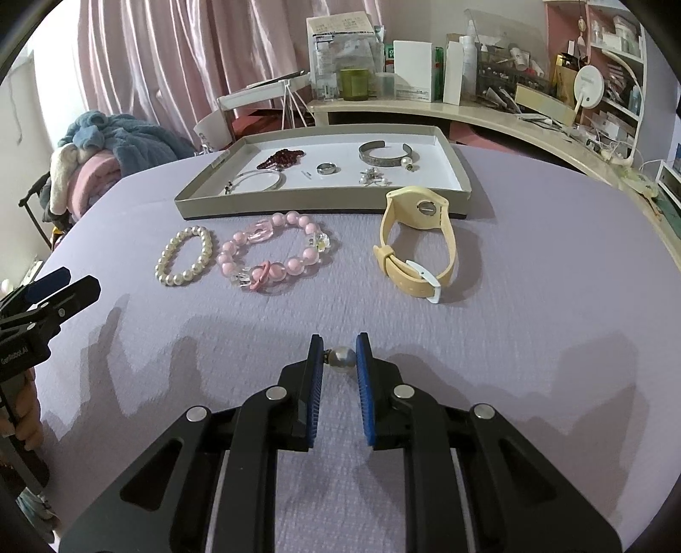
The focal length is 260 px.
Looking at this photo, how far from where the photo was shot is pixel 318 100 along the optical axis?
0.612 metres

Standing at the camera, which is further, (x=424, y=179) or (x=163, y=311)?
(x=424, y=179)

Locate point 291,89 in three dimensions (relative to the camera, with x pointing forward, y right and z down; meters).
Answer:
(0.526, -0.122, -0.466)

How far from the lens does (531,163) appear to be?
28.5 centimetres

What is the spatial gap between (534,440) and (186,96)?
1.368m

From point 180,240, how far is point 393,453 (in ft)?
0.838

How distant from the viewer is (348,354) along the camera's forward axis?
127 mm

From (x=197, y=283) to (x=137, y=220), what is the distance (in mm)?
222

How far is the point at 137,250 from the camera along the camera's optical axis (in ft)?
0.774

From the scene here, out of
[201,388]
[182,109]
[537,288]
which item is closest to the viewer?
[201,388]

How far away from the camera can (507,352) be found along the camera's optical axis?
0.126m

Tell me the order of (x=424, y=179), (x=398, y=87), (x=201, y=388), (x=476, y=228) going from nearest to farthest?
(x=201, y=388)
(x=476, y=228)
(x=424, y=179)
(x=398, y=87)

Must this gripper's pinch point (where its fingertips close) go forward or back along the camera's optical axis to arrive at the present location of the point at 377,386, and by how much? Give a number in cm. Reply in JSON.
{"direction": "back", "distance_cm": 4.7}

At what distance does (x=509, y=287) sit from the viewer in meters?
0.156

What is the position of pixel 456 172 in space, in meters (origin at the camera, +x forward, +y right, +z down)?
(0.233, 0.118, -0.106)

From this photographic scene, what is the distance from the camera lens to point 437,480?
43 millimetres

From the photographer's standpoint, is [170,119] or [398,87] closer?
[398,87]

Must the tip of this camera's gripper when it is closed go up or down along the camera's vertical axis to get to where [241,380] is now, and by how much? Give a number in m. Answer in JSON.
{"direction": "down", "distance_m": 0.023}

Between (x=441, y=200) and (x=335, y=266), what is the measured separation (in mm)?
89

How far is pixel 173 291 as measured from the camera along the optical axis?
0.185 m

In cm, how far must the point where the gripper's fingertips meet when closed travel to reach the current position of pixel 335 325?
2.5

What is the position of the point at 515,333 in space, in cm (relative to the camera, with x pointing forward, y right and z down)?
(13.3, 10.7, 3.5)

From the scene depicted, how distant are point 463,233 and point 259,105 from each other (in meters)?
0.989

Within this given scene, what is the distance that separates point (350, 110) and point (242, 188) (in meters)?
0.446

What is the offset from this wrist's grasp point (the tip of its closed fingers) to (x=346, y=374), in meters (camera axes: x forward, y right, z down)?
(0.003, 0.002, 0.015)

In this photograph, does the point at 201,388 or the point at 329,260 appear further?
the point at 329,260

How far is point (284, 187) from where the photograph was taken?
268 mm
